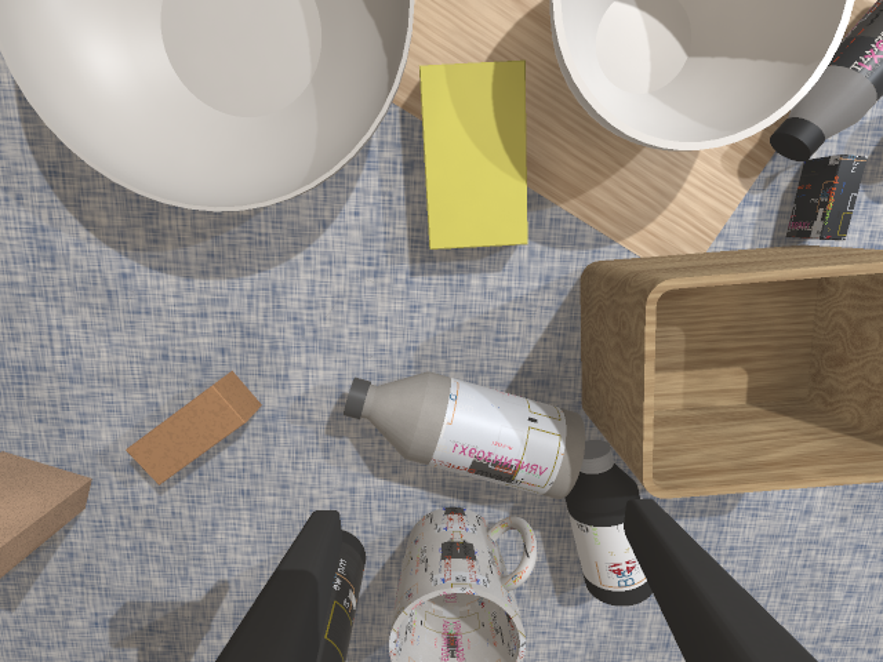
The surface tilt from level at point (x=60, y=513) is 90 deg.
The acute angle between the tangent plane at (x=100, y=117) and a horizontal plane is 46 deg.
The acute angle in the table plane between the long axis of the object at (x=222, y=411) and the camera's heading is 58 deg.
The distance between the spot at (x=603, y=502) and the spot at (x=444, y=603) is 169 mm.
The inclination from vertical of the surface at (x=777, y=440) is 0 deg.
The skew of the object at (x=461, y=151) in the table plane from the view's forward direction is 1 deg.
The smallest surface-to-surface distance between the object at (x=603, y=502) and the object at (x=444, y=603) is 36 mm.
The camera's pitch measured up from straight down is 13 deg.
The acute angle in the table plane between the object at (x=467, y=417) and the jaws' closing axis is 18 deg.
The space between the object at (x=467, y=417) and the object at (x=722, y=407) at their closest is 11 mm.
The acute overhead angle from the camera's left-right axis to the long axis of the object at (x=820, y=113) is 51 deg.
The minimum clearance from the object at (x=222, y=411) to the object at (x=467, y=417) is 75 mm.
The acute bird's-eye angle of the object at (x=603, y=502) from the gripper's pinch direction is 77 deg.
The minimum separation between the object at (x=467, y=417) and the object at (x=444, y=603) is 26 mm.
